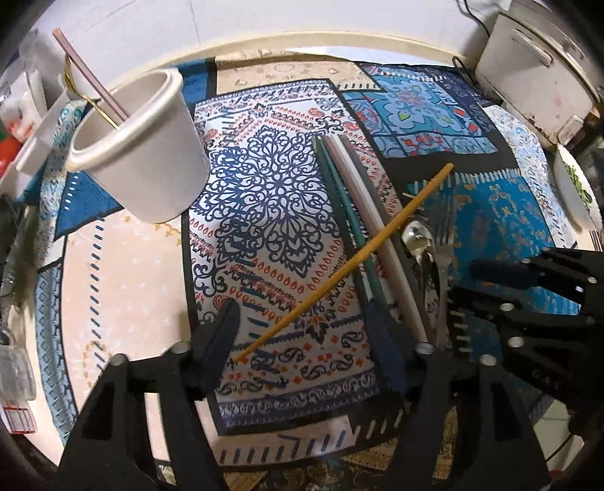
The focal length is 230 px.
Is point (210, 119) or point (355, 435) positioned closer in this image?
point (355, 435)

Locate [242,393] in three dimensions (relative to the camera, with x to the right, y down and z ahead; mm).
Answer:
(-38, 95, 121)

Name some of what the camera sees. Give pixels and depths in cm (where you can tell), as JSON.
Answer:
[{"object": "pink straw", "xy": [89, 73]}, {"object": "spoon", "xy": [415, 238], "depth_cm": 16.1}, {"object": "cloth", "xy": [272, 189], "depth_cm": 17.7}, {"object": "cup", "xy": [151, 158], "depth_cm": 11.1}, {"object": "desk", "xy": [125, 287], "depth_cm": 14.3}]

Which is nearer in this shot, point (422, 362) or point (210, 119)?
point (422, 362)

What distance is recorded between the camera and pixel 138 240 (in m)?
0.16

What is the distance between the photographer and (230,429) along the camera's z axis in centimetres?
11.0

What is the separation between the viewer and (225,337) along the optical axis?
0.09 meters

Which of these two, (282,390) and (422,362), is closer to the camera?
(422,362)

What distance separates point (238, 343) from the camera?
0.437 ft

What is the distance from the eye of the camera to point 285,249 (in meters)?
0.16

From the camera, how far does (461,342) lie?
0.13 metres

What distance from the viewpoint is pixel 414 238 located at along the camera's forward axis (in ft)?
0.53

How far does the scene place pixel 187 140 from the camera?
0.439 feet

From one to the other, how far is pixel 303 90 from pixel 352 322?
251mm

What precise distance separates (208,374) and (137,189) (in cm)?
12.3

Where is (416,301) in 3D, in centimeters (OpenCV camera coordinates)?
(7.9, 4.0, 14.3)

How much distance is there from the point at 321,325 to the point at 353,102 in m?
0.23

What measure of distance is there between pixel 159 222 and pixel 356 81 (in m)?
0.28
